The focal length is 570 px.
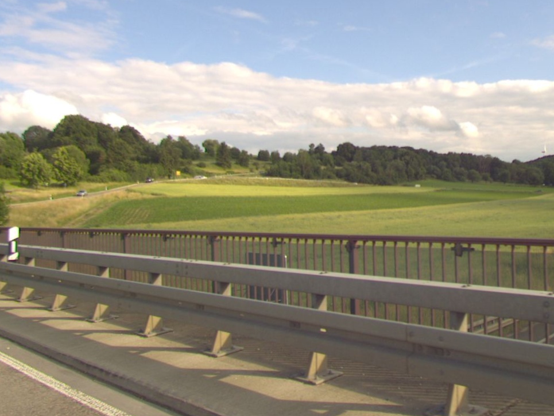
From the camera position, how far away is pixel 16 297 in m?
9.71

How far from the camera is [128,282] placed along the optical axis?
897 cm

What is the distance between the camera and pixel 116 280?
944 cm

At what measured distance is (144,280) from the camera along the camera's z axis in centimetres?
870
